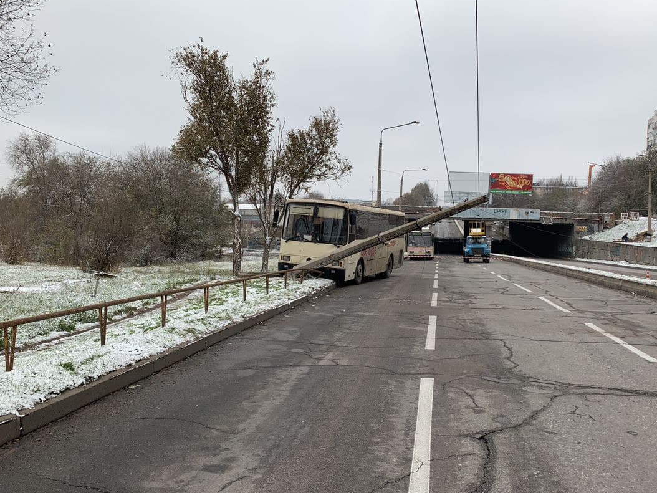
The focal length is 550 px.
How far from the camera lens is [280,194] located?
28.5m

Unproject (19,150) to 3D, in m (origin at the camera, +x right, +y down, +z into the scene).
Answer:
(-25.57, -7.95, 46.15)

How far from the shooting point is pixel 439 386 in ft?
20.8

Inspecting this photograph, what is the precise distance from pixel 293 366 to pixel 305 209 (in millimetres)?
13159

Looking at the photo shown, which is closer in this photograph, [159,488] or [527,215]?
[159,488]

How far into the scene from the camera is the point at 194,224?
3847cm

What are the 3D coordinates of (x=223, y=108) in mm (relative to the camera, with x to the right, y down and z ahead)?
(-4083, -5397, 21443)

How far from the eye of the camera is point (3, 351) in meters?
8.71

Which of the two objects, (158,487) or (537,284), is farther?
(537,284)

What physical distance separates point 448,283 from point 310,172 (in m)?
9.06

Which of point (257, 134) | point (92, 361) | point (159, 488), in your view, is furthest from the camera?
point (257, 134)

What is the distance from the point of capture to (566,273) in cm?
2729

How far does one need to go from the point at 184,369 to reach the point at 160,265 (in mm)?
29093

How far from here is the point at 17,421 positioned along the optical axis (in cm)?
483

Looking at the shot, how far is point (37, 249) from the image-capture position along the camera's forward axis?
30855 millimetres

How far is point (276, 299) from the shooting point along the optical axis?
1376 cm

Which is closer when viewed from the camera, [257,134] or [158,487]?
[158,487]

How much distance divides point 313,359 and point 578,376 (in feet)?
11.6

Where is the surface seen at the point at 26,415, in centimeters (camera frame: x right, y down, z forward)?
(-266, 149, 492)

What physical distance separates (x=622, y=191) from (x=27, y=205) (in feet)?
222

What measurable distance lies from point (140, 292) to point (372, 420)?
525 inches

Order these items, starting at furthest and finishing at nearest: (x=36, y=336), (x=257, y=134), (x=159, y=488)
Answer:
(x=257, y=134), (x=36, y=336), (x=159, y=488)

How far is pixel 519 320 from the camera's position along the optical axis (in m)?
11.7
